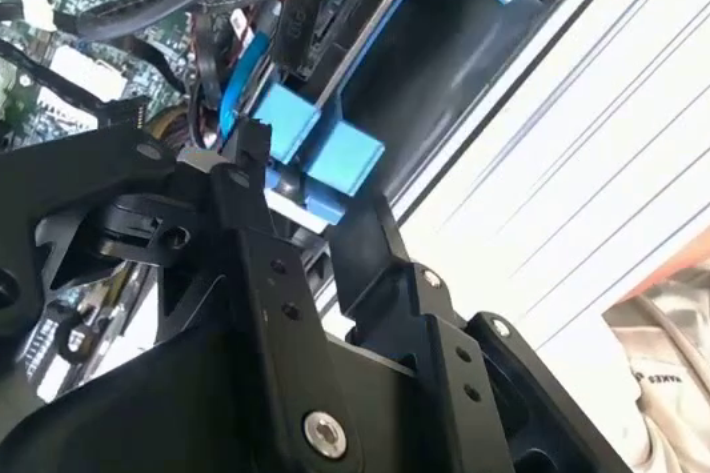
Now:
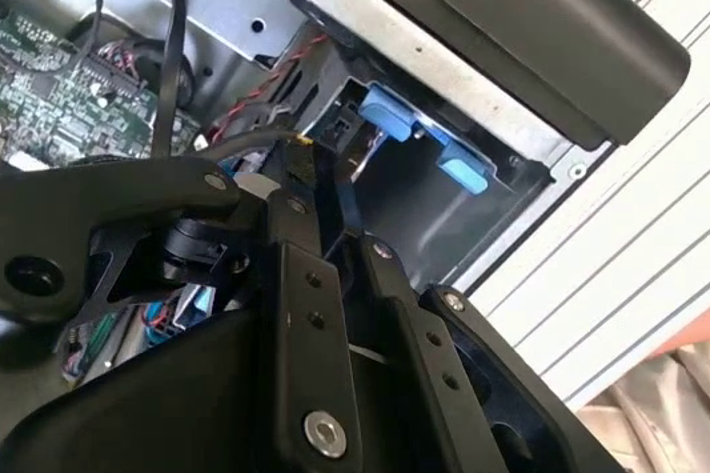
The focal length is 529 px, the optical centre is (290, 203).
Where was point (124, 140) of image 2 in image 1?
[162, 30]
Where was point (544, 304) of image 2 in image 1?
[575, 196]
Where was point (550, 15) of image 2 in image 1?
out of view
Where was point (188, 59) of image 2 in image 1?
out of view
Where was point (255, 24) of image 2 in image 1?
out of view
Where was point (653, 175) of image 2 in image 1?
[689, 54]
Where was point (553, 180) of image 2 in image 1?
out of view
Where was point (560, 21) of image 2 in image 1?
out of view
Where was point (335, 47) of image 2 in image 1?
out of view
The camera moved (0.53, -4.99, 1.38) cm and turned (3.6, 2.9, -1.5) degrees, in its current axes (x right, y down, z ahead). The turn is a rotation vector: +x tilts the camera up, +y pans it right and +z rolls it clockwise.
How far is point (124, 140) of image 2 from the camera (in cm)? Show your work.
Match in image 1: (162, 30)
Lens distortion: small
With the camera's turn undone = (162, 30) rotated by (-3.6, -2.9, 1.5) degrees = (140, 60)
Disparity in y = 60 − 140 = -80 px
Pixels from centre = 60 − 203 = -143 px
Depth = (focal length × move down − pixels from centre × move ahead) / disparity = (529 × (-4.99) − (-143) × 1.38) / (-80) = (-2639.71 − (-197.34)) / (-80) = -2442.37 / (-80) = 30.5 cm
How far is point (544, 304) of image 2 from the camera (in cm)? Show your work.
Match in image 1: (575, 196)
Lens distortion: small
With the camera's turn undone = (575, 196) rotated by (-3.6, -2.9, 1.5) degrees = (541, 236)
Disparity in y = 236 − 304 = -68 px
Pixels from centre = 236 − 203 = 33 px
Depth = (focal length × move down − pixels from centre × move ahead) / disparity = (529 × (-4.99) − 33 × 1.38) / (-68) = (-2639.71 − 45.54) / (-68) = -2685.25 / (-68) = 39.5 cm
